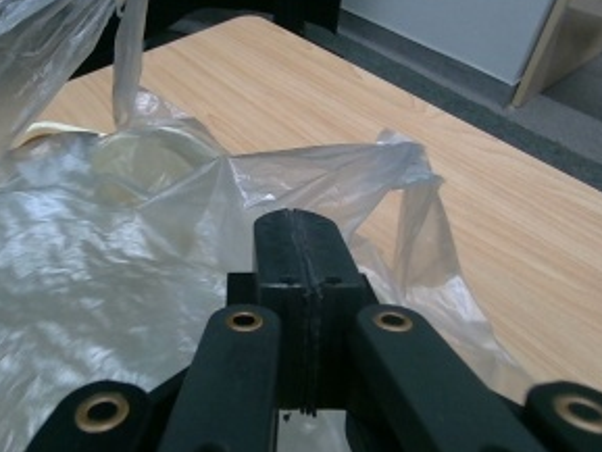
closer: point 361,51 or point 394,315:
point 394,315
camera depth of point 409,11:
157.7 centimeters
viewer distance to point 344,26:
178.7 centimeters
